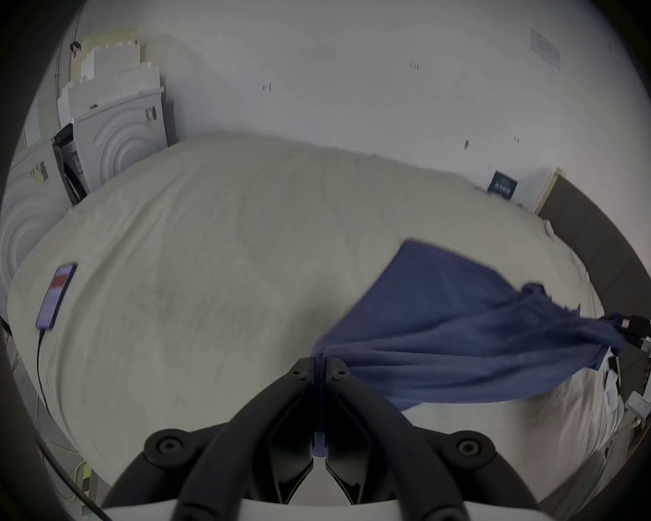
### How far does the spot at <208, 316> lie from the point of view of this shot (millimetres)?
237

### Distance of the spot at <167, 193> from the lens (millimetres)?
423

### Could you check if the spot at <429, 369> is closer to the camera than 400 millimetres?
Yep

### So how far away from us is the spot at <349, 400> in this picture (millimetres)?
69

